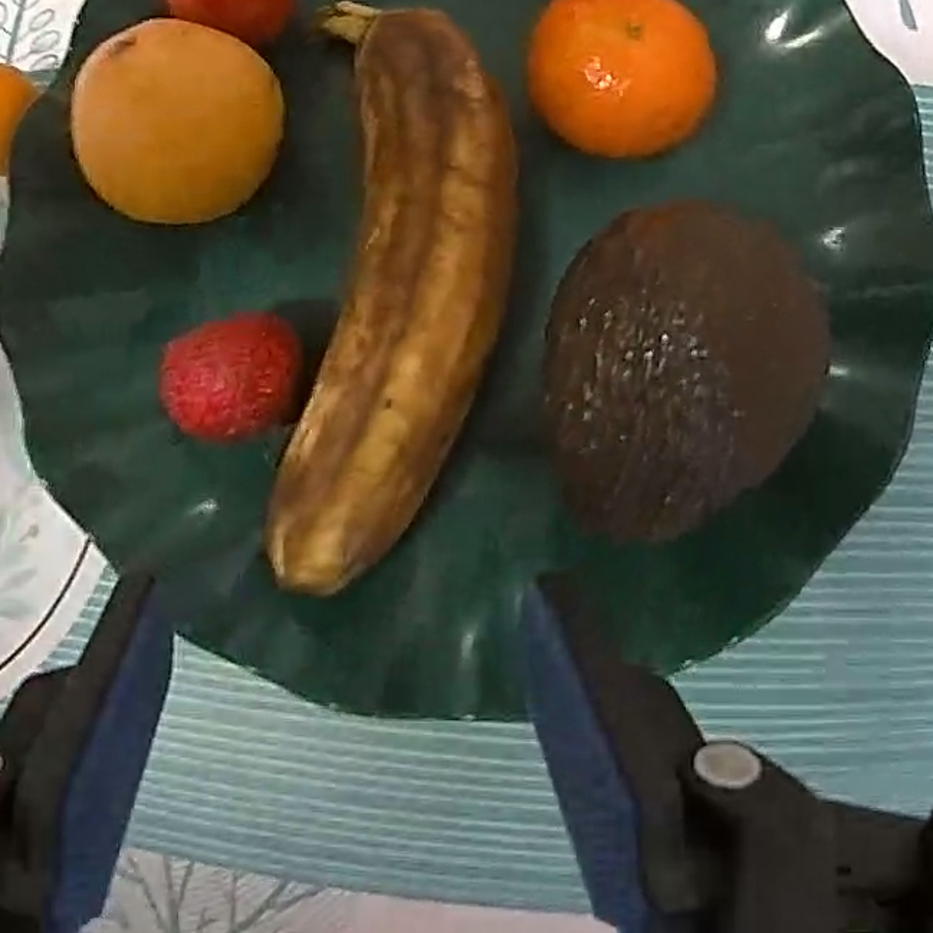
Is pulling the browned banana to the left in the photo a way to move it away from the red lychee-like fruit at (230, 374)?
no
A hand reaching in from which edge of the photo is less likely to knock the mandarin at (623, 69), right or left?
left
If a lidar swept both from the same distance, which of the dark avocado or the red lychee-like fruit at (230, 374) would it hit with more beams?
the dark avocado
If only a small saucer is free to put one down on, which would fit on it less easily, the red lychee-like fruit at (230, 374) or the dark avocado?
the dark avocado
Which direction, left or right, would the mandarin at (623, 69) need to go to end up on the other side of the browned banana as seen by the camera?
left
Moving a pointer leftward across the image, is the dark avocado reached after the large yellow-orange fruit at (177, 120)?
no
